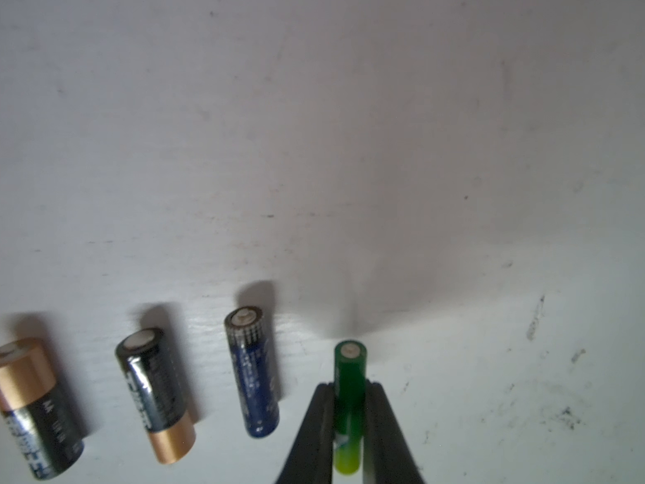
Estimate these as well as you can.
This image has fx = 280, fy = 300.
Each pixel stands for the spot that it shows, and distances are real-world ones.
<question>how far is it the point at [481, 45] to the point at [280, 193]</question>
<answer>7.3cm</answer>
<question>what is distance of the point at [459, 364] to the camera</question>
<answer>11.7cm</answer>
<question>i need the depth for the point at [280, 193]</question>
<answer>9.0cm</answer>
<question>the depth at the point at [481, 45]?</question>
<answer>7.8cm</answer>
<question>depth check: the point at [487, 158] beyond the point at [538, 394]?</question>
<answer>No</answer>
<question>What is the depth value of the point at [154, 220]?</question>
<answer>9.1cm</answer>
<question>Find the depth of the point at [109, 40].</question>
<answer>7.5cm</answer>
